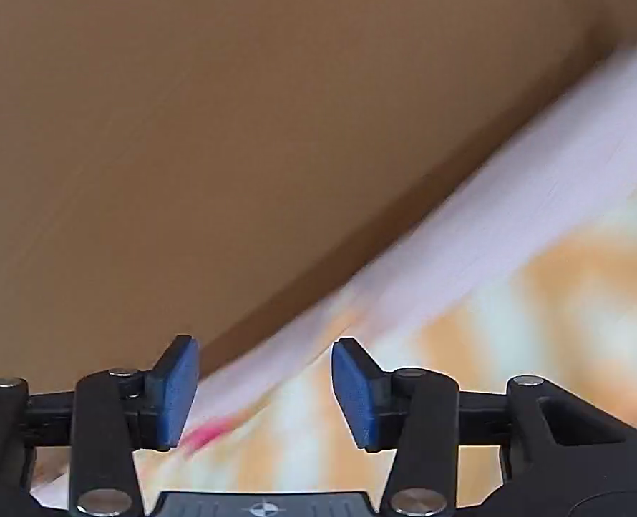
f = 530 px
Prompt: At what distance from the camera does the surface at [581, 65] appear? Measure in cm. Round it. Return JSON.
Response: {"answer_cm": 25}

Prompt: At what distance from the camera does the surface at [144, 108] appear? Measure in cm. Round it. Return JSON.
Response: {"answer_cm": 26}

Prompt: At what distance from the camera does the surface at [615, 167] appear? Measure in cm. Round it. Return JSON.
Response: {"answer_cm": 19}

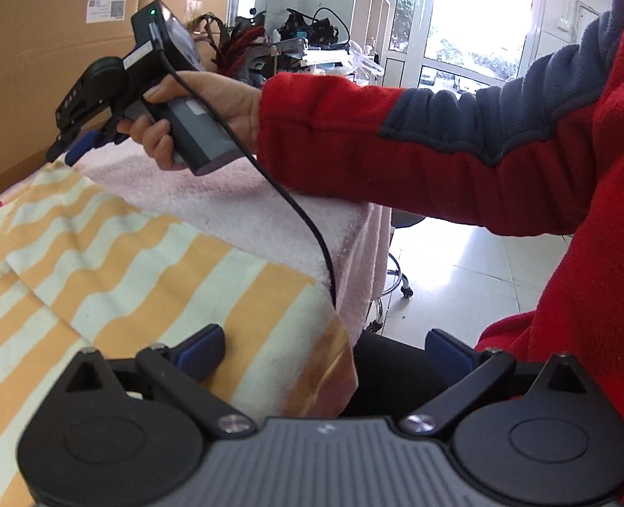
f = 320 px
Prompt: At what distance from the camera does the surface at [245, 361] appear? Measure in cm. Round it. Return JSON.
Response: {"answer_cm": 14}

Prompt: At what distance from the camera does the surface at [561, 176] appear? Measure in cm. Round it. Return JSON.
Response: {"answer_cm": 19}

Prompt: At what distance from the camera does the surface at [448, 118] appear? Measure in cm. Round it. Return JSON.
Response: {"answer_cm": 22}

